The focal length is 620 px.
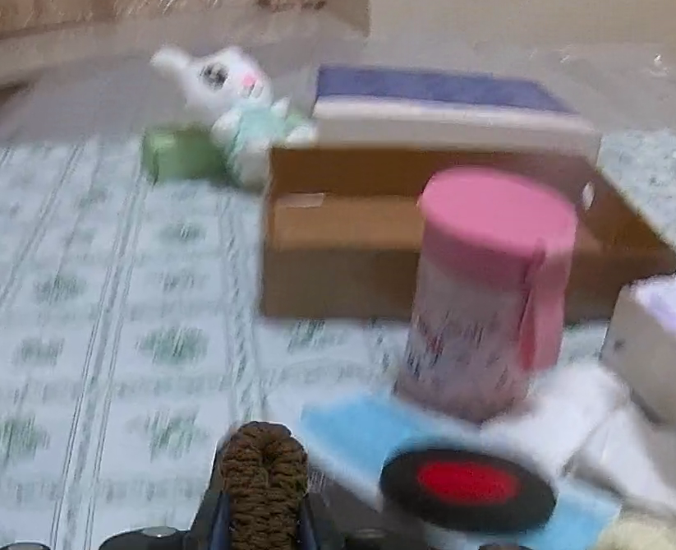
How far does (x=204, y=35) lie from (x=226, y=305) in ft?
4.30

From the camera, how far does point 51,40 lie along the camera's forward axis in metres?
1.68

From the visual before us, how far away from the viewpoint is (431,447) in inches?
12.03

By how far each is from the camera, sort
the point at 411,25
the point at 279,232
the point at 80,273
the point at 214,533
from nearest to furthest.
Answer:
the point at 214,533 < the point at 80,273 < the point at 279,232 < the point at 411,25

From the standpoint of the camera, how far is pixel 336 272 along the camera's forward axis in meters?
0.43

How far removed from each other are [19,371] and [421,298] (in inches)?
10.96

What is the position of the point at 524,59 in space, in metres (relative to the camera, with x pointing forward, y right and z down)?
(1.312, 0.435, -0.502)

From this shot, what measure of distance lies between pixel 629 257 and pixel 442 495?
0.27 meters

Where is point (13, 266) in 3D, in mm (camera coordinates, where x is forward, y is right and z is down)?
(500, -291, -14)

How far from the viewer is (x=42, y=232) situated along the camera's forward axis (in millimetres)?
556

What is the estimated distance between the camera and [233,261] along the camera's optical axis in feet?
1.71

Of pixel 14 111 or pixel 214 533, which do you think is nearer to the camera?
pixel 214 533

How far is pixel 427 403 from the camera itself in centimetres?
37.9

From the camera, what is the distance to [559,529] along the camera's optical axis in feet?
0.84

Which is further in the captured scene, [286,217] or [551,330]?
[286,217]

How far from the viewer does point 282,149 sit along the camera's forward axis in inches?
23.38

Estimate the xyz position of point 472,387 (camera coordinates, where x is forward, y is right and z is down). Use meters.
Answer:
(0.356, 0.081, 0.065)

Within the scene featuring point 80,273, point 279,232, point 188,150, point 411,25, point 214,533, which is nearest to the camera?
point 214,533

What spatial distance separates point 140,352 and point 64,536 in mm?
158

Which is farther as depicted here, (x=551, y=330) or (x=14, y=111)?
(x=14, y=111)

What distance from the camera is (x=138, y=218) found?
0.59 m

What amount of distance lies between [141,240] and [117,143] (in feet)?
0.95

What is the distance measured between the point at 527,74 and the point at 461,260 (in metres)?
1.01
